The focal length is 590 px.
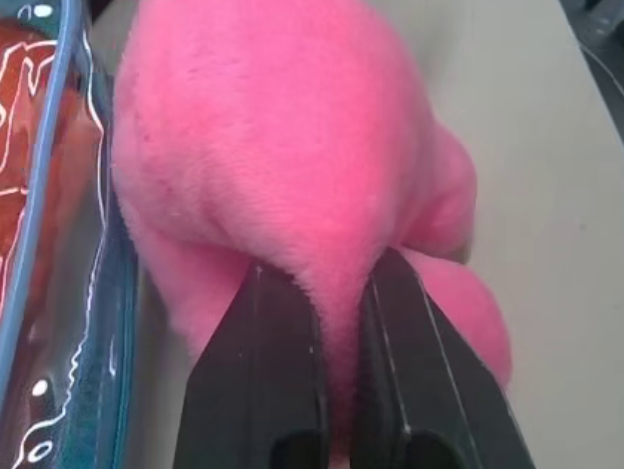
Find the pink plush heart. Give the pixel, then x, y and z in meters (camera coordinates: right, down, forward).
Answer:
[282, 141], at (-0.004, -0.013, 0.081)

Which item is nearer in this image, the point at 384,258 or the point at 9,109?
the point at 384,258

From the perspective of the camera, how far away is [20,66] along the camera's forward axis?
14.5 cm

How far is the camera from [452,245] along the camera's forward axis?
15.0 centimetres

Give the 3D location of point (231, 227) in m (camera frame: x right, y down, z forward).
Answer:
(-0.011, -0.001, 0.081)

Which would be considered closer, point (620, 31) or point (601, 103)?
point (601, 103)

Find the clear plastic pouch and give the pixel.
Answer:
(30, 348)

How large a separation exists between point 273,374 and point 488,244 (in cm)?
12.2

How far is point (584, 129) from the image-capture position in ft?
0.656

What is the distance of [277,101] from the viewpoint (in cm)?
8.3

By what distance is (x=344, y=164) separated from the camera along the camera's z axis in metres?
0.080

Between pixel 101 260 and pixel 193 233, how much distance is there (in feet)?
0.149

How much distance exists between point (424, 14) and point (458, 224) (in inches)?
4.63

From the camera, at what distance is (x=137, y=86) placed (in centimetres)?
9.1

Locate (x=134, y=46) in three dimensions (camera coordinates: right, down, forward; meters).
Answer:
(-0.030, -0.032, 0.096)

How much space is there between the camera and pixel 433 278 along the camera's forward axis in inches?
3.59

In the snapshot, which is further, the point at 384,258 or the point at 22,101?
the point at 22,101

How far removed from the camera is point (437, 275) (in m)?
0.094

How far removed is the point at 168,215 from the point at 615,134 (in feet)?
0.552
